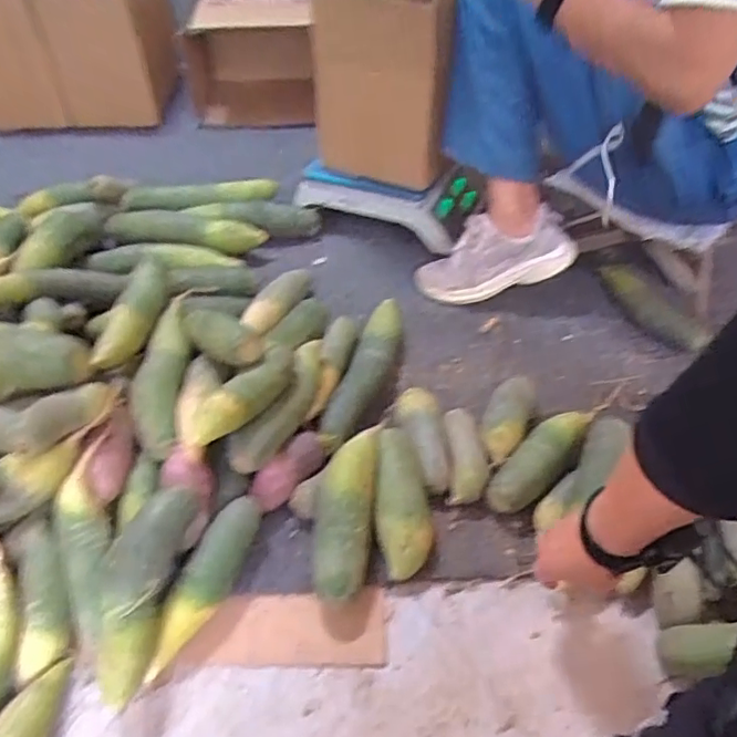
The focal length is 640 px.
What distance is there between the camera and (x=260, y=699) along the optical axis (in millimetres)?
642

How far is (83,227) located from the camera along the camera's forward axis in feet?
3.618

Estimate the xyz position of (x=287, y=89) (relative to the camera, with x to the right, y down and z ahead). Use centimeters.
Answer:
(-22.5, -77.2, 176.0)

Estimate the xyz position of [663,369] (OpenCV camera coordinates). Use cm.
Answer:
(44.3, 0.1, 95.7)

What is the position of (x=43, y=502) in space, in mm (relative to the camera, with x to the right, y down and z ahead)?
(-369, 153, 721)

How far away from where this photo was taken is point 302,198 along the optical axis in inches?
46.99

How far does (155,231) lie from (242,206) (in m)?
0.172

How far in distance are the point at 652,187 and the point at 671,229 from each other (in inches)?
4.23

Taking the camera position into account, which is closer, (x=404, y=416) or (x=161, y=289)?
(x=404, y=416)

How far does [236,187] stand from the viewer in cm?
122.6

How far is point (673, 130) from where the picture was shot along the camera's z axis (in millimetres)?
761

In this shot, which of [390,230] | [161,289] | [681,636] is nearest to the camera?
[681,636]

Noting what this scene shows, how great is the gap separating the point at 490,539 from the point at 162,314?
567mm

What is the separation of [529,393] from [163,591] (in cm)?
54.7

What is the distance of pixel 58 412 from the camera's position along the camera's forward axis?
70.4cm

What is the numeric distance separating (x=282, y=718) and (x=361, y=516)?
8.48 inches

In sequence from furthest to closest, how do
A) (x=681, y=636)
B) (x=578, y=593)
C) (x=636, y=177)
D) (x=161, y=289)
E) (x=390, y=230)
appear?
(x=390, y=230) → (x=161, y=289) → (x=636, y=177) → (x=578, y=593) → (x=681, y=636)

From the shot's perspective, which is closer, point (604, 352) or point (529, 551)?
point (529, 551)

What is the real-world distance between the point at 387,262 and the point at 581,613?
648 mm

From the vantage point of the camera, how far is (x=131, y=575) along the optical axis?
627 mm

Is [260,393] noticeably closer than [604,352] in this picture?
Yes

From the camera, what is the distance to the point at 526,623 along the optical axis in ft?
2.289

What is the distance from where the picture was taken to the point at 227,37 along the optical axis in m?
1.536
